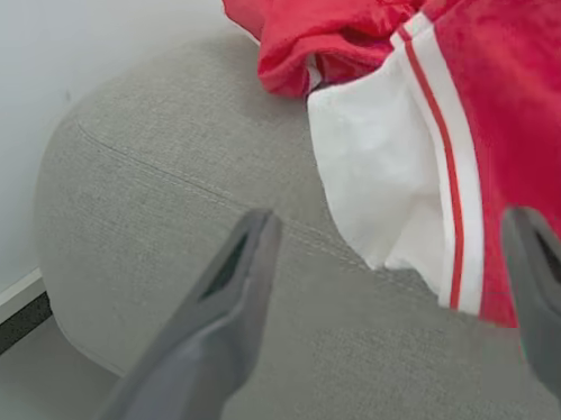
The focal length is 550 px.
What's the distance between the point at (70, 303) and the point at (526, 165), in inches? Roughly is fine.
Close to 17 inches.
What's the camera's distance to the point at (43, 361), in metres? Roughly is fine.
0.67 metres, roughly.
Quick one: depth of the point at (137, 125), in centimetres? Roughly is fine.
It's roughly 43 centimetres from the lens.
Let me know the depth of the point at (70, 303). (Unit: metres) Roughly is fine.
Its depth is about 0.51 metres.
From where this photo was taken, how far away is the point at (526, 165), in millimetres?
208 millimetres, roughly.
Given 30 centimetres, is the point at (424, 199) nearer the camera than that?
Yes.
